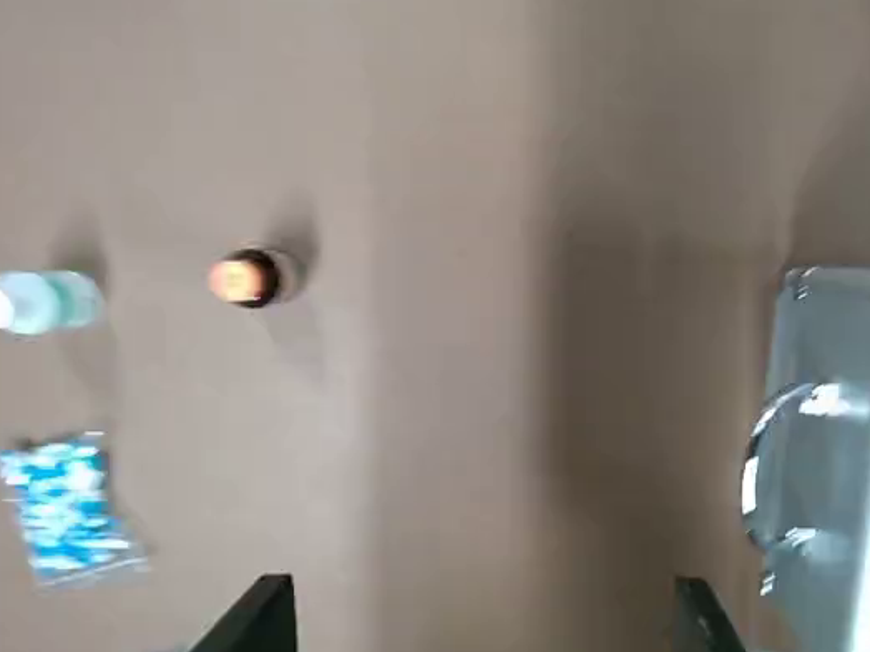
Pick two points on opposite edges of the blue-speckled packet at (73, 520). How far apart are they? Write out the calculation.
True size ≈ 12.7 cm
Edge pixels: (46, 443), (93, 576)
Size in the image = √((93 - 46)² + (576 - 443)²) = 141 px
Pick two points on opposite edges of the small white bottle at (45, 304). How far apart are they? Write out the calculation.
True size ≈ 4.5 cm
Edge pixels: (45, 272), (45, 332)
Size in the image = 332 - 272 = 60 px
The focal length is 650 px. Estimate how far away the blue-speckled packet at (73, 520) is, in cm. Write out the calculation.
Distance from the camera = focal length · true size / size in the image = 650 · 12.7 / 141 = 58.5 cm
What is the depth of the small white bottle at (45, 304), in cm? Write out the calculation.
Distance from the camera = focal length · true size / size in the image = 650 · 4.5 / 60 = 48.8 cm
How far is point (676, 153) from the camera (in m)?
0.551
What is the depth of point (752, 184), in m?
0.561
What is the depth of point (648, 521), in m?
0.611
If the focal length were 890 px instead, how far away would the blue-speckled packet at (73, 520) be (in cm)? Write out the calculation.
Distance from the camera = focal length · true size / size in the image = 890 · 12.7 / 141 = 80.2 cm
